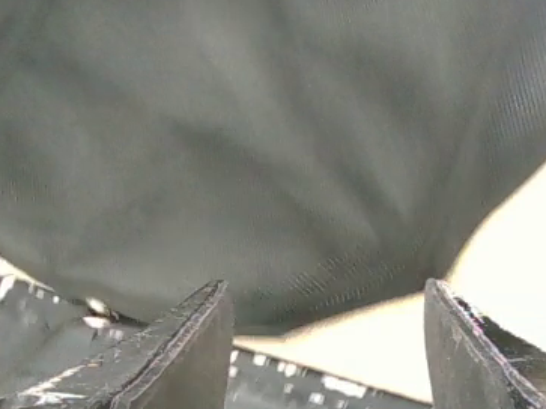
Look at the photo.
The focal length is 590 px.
Let me know the depth of the surface at (282,293). -> 23.3 centimeters
Are the camera and the surface at (492,287) separated by more than 10 centimeters? Yes or no? -> yes
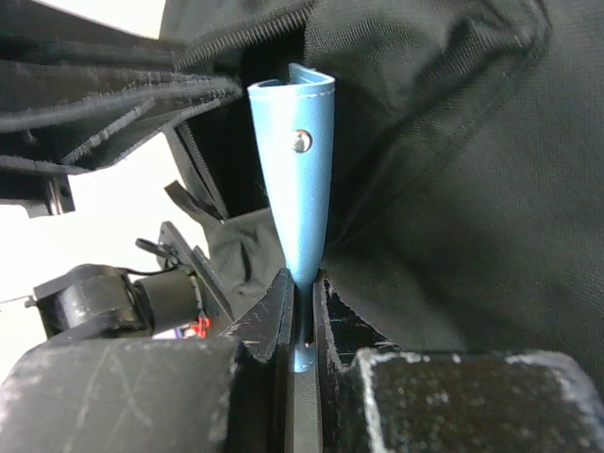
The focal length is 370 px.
Let me know the depth of the surface at (74,240). -> 61.0 centimeters
Are the camera and the case at (297,170) separated by more than 20 centimeters? Yes or no? -> no
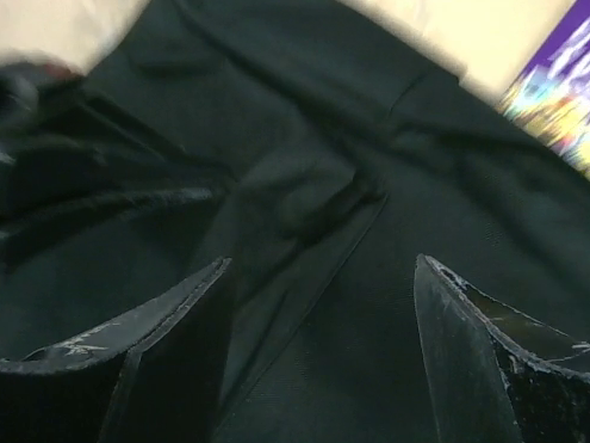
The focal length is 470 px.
Let me know the depth of the surface at (166,133). -> 28.6 centimeters
Are the camera and the surface at (378,296) separated by more than 35 centimeters? Yes or no? -> no
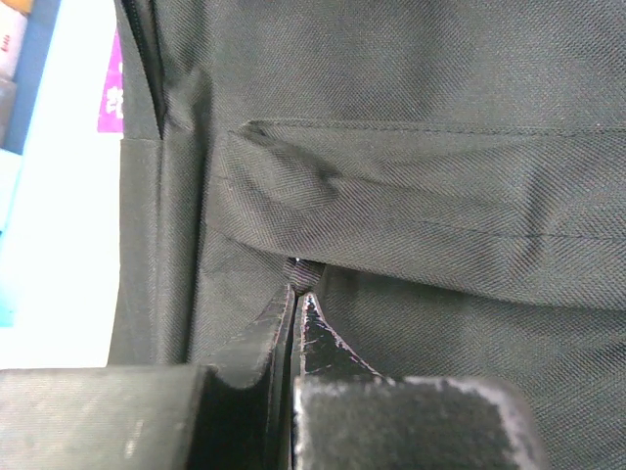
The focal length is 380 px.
Let me know the depth of the bag at (421,127). -> 15.1 centimeters
Are the camera and the surface at (276,58) separated by more than 12 centimeters? Yes or no? -> yes
